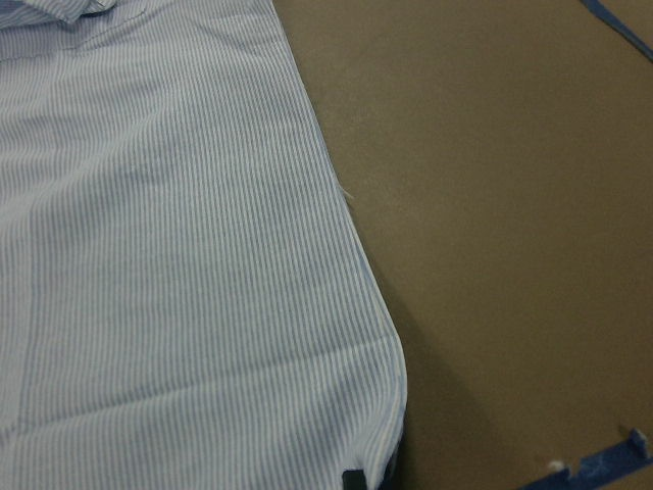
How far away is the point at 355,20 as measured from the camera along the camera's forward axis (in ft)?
0.975

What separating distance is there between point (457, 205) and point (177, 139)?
0.153 m

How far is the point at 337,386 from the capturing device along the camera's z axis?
0.622ft

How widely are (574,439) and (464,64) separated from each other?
201mm

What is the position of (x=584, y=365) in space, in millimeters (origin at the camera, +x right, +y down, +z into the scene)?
(102, 49, 187)

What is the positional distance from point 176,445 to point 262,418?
35 mm

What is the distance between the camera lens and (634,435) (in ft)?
0.566

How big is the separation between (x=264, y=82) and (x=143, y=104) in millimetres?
72

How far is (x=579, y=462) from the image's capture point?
6.72 inches

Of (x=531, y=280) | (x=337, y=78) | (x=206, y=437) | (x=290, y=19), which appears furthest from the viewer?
(x=290, y=19)

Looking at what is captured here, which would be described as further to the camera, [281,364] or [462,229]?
[462,229]

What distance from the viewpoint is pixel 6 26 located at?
31.1 cm

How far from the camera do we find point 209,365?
19.8 centimetres

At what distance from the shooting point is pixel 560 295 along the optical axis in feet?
0.660

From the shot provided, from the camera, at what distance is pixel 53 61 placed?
0.981 ft

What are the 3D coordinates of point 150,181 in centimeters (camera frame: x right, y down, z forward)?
(-9.3, -3.3, 24.7)

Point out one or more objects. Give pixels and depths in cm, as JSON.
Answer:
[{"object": "fabric", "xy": [316, 429], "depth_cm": 18.2}]
